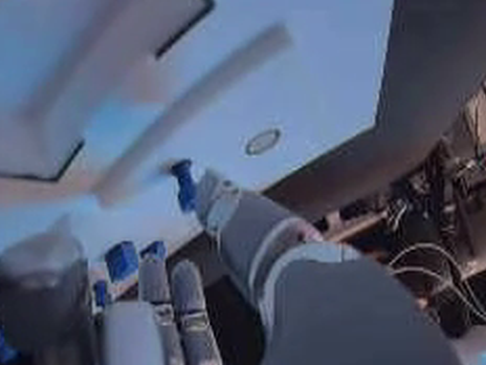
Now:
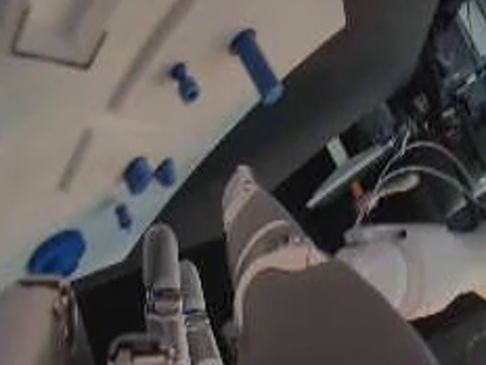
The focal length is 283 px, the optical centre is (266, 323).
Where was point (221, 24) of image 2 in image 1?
[239, 125]
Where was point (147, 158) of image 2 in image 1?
[133, 242]
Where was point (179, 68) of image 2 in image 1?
[183, 164]
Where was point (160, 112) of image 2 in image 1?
[152, 206]
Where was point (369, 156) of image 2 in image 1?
[364, 222]
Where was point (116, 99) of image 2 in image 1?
[100, 191]
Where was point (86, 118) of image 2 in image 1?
[62, 209]
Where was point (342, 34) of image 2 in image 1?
[368, 133]
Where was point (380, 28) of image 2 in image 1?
[404, 129]
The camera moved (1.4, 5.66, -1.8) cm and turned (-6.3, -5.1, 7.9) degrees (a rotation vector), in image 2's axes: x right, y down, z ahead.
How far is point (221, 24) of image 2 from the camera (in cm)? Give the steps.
In image 1: (239, 125)
Lens distortion: too large to triangulate
Depth ~ 13.6 cm
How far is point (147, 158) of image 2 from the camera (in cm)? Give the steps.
In image 1: (133, 242)
Lens distortion: too large to triangulate
Depth ~ 21.6 cm
